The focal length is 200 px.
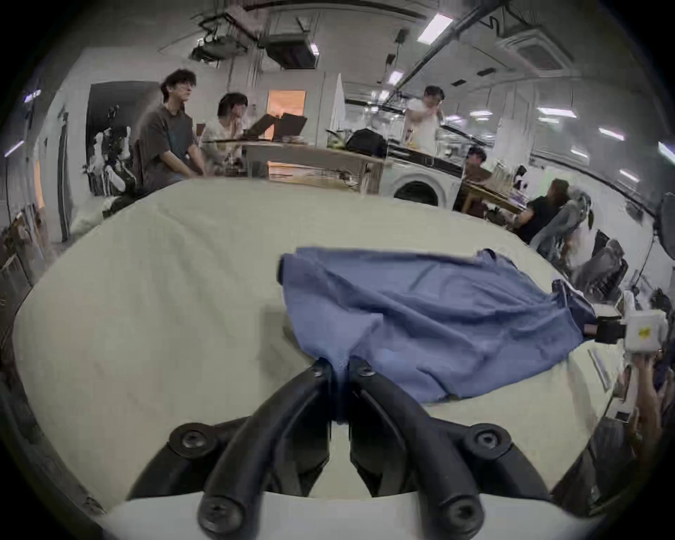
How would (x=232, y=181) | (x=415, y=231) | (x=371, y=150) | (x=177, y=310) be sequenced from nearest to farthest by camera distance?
(x=177, y=310)
(x=415, y=231)
(x=232, y=181)
(x=371, y=150)

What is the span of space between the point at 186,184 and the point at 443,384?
112.2 centimetres

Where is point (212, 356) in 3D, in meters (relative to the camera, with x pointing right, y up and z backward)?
(-0.133, -0.091, -0.174)

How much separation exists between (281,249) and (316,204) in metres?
0.330

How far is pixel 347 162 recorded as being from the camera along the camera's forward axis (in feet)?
3.417

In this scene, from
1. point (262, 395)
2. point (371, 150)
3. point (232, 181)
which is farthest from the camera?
point (371, 150)

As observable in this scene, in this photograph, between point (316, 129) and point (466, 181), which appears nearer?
point (466, 181)

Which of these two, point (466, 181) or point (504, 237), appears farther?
point (466, 181)

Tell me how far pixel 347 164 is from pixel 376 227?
745 mm

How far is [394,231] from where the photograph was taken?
0.531 metres

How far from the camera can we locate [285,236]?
40.8 centimetres

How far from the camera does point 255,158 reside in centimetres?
109.6

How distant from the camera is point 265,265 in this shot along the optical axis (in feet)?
1.021

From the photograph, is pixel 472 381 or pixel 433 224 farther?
pixel 433 224

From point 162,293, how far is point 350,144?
1241 millimetres

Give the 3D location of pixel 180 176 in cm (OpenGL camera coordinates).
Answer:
(-100.1, 59.8, -92.0)

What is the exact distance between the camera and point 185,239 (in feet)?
1.095

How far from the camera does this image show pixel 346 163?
1.057 meters

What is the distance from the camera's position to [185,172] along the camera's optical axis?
94.0cm

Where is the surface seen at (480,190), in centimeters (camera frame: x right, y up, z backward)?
(103.7, 58.5, -114.0)

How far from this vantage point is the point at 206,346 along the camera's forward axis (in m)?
0.180

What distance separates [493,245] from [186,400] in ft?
3.131

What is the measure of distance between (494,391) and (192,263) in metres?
0.476
